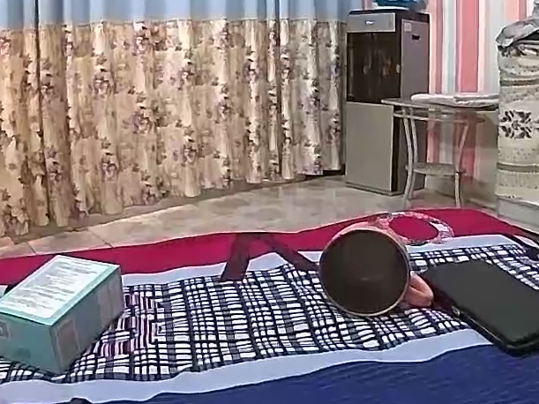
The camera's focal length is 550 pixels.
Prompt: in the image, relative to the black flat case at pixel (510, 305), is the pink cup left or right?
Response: left

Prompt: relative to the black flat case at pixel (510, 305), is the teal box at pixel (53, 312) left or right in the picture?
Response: left

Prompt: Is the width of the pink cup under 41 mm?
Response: no

